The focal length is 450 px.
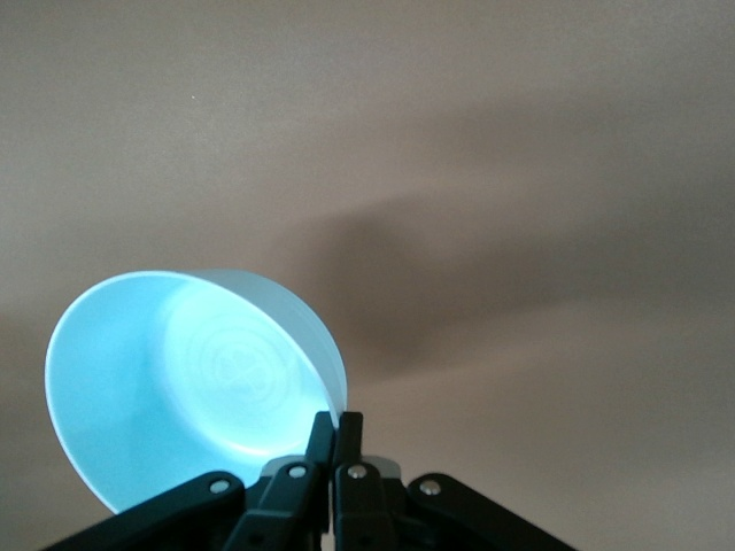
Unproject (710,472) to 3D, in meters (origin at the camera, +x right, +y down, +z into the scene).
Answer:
(0.247, 0.142, 0.321)

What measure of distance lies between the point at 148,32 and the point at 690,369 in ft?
1.324

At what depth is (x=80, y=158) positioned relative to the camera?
287 mm

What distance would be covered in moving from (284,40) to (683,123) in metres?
0.231

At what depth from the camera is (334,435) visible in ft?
0.460

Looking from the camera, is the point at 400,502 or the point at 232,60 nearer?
the point at 400,502

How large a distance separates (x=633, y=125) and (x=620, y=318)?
120mm

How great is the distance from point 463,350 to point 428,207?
102 millimetres

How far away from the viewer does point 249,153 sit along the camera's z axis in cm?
27.6

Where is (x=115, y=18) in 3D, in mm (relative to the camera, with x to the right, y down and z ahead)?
(-149, -152, 258)

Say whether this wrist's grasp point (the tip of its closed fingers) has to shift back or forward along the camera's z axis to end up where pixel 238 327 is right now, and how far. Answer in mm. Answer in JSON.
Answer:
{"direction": "forward", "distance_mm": 30}

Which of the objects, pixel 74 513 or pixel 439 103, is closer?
pixel 439 103

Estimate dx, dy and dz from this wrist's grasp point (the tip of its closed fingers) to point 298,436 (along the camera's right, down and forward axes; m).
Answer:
(-0.022, 0.013, 0.037)

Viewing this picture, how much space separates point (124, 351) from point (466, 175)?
204 millimetres

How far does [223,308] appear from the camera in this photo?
0.630 feet

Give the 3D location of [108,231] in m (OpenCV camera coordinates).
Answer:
(-0.179, -0.031, 0.302)

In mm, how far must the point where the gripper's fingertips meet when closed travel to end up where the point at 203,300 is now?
84

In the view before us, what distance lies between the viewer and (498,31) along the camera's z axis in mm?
241

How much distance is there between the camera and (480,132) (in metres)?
0.259

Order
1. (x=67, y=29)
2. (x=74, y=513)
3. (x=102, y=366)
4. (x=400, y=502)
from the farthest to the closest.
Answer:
(x=74, y=513), (x=67, y=29), (x=102, y=366), (x=400, y=502)

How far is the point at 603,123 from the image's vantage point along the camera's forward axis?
0.252m

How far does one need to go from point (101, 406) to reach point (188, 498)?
0.322ft

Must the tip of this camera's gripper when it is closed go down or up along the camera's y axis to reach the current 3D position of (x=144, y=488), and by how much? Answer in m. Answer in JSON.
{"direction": "down", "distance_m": 0.025}

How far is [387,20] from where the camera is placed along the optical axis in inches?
9.63

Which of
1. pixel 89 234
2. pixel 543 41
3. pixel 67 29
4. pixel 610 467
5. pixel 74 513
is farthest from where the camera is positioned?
pixel 74 513

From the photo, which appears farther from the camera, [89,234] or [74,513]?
[74,513]

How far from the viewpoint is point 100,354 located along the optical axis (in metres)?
0.176
